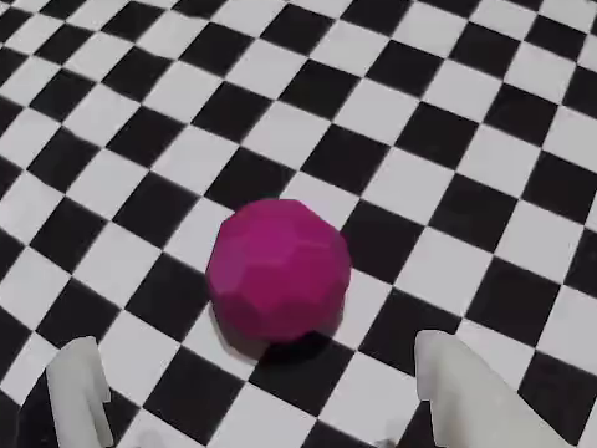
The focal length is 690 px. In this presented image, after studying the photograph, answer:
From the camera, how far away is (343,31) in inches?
8.75

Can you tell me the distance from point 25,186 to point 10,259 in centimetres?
2.6

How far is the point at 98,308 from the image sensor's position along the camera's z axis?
0.178m

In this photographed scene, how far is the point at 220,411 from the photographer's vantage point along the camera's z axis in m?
0.161

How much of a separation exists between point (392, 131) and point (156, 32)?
9.5 cm

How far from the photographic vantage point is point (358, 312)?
171mm

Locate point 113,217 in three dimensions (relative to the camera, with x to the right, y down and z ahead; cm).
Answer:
(-5.4, -0.2, 19.2)

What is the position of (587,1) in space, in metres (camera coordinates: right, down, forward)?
(0.107, -0.085, 0.225)

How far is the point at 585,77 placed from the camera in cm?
20.5

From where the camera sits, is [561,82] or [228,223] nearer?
[228,223]

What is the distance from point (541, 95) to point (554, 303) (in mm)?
72

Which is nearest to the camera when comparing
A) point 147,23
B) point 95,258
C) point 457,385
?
point 457,385

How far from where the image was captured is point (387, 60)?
21.4cm

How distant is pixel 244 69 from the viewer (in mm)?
217

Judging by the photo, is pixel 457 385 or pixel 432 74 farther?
pixel 432 74

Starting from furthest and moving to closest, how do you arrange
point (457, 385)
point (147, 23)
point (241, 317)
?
point (147, 23) > point (241, 317) > point (457, 385)

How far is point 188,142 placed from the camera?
20.4 cm

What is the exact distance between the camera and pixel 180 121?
208mm

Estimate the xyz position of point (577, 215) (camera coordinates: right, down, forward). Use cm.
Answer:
(7.8, -0.2, 17.9)

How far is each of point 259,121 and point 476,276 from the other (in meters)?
0.080

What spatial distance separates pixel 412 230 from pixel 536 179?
0.132 ft

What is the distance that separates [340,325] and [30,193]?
106 mm

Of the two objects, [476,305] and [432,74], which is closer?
[476,305]
